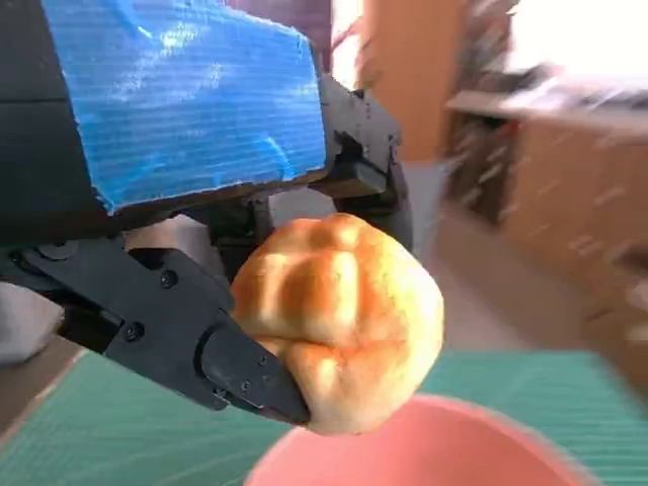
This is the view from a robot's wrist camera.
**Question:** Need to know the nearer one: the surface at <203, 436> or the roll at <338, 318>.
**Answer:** the roll at <338, 318>

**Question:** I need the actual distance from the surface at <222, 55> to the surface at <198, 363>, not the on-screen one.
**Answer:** 6.1 centimetres

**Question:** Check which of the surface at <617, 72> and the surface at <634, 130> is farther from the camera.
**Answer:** the surface at <617, 72>

